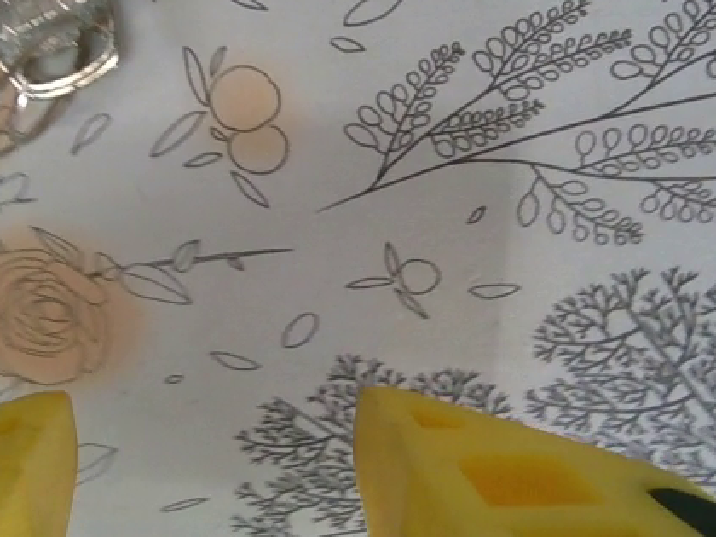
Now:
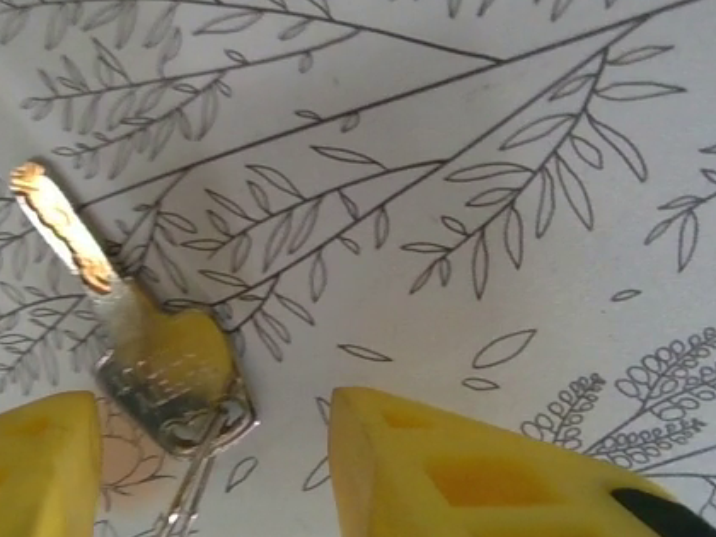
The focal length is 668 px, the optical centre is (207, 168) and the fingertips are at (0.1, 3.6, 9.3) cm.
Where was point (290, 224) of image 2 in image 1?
out of view
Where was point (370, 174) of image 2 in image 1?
out of view
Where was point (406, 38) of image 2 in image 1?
out of view
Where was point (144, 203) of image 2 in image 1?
out of view
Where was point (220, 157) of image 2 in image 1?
out of view
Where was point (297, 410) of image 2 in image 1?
[161, 60]
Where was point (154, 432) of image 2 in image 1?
[8, 62]
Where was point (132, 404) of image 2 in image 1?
out of view
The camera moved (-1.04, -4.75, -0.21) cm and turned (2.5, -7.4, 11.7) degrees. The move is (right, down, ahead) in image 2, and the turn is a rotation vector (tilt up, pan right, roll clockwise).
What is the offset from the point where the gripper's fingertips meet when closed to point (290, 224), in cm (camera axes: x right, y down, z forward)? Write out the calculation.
Same point in image 1: out of view, so can't triangulate
Estimated depth ≈ 9.2 cm
Right of the camera = (x - centre x) · depth / focal length = (290 - 207) · 9.2 / 668 = 1.1 cm
Down from the camera = (y - centre y) · depth / focal length = (224 - 168) · 9.2 / 668 = 0.8 cm
From the fingertips = (right, down, depth) - fingertips = (1.1, 0.8, 9.2) - (0.1, 3.6, 9.3) = (1.0, -2.8, -0.1) cm
If I closed now, would that point be between the fingertips? no
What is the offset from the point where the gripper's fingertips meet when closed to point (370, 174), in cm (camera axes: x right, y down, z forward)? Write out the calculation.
Same point in image 1: out of view, so can't triangulate
Estimated depth ≈ 8.7 cm
Right of the camera = (x - centre x) · depth / focal length = (370 - 207) · 8.7 / 668 = 2.1 cm
Down from the camera = (y - centre y) · depth / focal length = (174 - 168) · 8.7 / 668 = 0.1 cm
From the fingertips = (right, down, depth) - fingertips = (2.1, 0.1, 8.7) - (0.1, 3.6, 9.3) = (2.0, -3.5, -0.6) cm
If I closed now, would that point be between the fingertips? no
